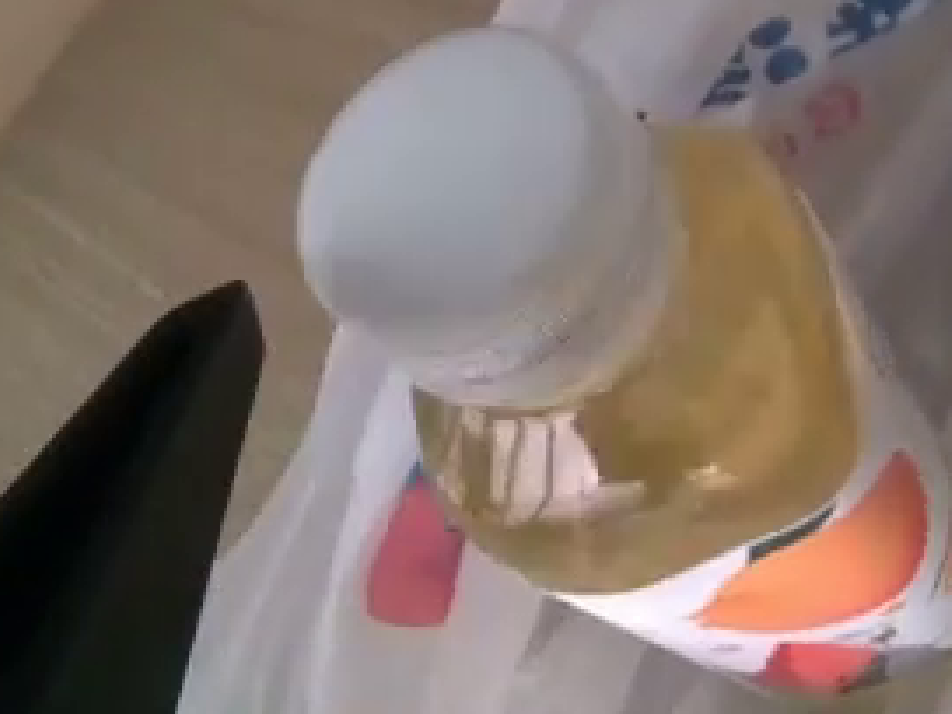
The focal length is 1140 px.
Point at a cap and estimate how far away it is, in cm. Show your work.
Position in the image: (491, 232)
Opposite edges: (380, 339), (617, 101)
Span in pixels = √((617 − 380)² + (339 − 101)²) = 336 px
Real span ≈ 3.5 cm
Depth = focal length × real span ÷ span in pixels = 1140 × 3.5 ÷ 336 = 11.9 cm
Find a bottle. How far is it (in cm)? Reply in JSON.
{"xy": [677, 453], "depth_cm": 13.5}
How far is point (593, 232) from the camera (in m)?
0.114
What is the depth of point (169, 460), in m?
0.096
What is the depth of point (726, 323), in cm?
13.2
